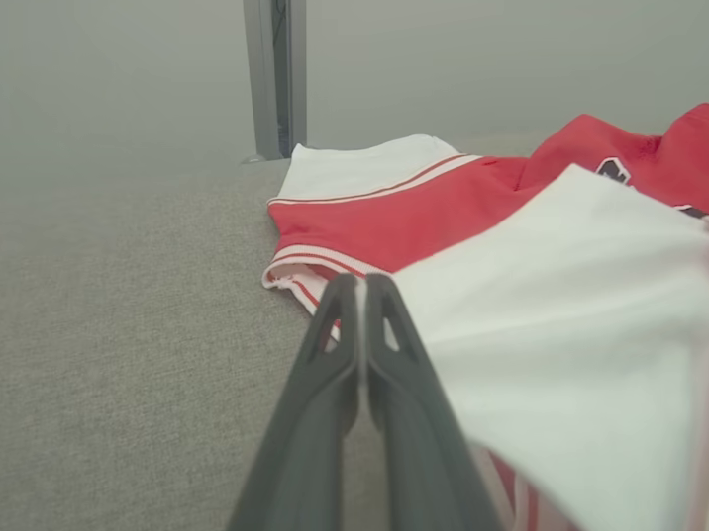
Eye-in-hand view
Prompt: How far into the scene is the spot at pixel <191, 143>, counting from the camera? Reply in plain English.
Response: The spot at pixel <191, 143> lies at roughly 23.9 inches from the camera.

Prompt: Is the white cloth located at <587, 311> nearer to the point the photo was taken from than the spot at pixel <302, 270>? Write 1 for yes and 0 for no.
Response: 1

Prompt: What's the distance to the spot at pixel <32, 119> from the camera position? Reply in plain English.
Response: Relative to the camera, the spot at pixel <32, 119> sits at a depth of 21.0 inches.

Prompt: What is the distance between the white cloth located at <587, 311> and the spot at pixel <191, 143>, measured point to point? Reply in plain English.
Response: Measured point to point, the white cloth located at <587, 311> and the spot at pixel <191, 143> are 22.2 inches apart.

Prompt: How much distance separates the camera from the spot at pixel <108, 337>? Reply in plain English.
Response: Seen from the camera, the spot at pixel <108, 337> lies at a depth of 8.1 inches.

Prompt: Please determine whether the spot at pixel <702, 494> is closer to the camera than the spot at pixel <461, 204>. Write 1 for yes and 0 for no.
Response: 1

